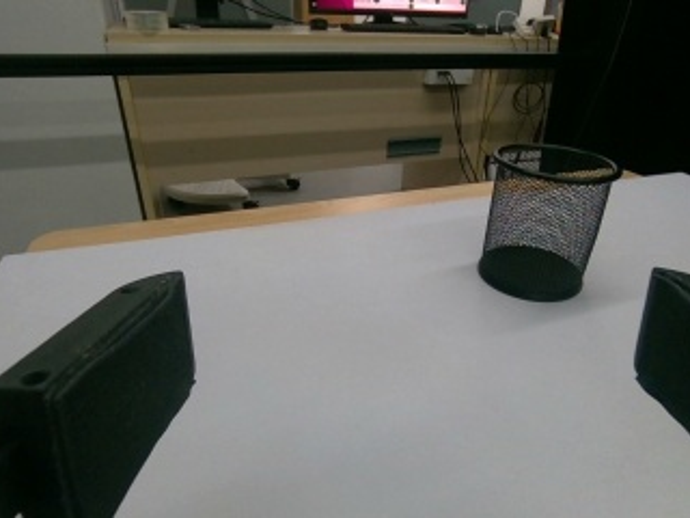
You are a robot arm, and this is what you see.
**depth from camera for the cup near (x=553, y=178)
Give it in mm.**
I'd say 307 millimetres.

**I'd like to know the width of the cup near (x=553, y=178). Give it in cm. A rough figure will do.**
My estimate is 8 centimetres.

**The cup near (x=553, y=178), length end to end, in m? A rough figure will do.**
Best guess, 0.12 metres.

